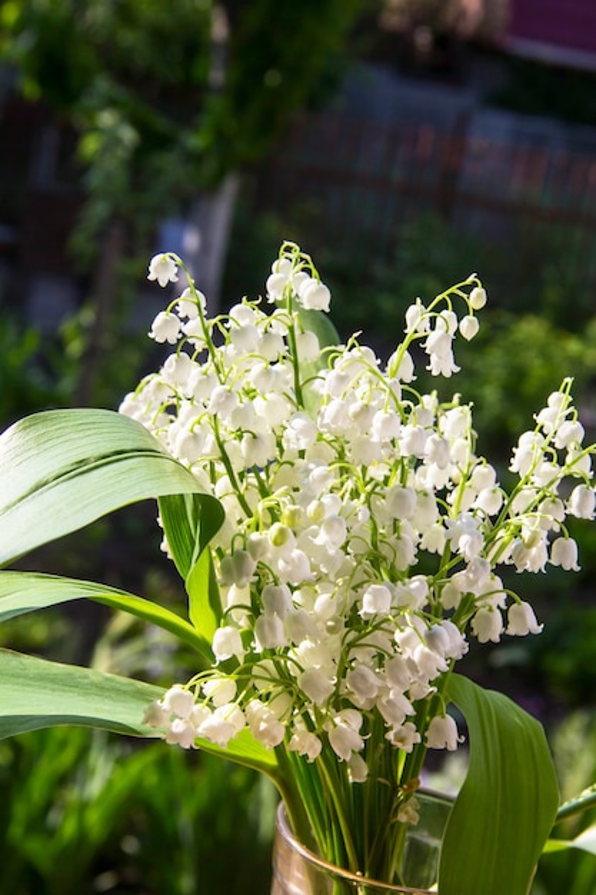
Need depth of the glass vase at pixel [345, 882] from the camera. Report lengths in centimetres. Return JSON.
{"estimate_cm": 65.1}

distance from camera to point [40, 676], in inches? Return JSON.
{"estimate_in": 26.1}

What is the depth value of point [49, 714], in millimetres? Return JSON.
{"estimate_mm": 632}

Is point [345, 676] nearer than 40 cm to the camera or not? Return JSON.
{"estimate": false}

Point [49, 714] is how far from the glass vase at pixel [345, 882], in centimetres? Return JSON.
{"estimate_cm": 11.8}

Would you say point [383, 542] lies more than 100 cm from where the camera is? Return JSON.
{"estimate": false}

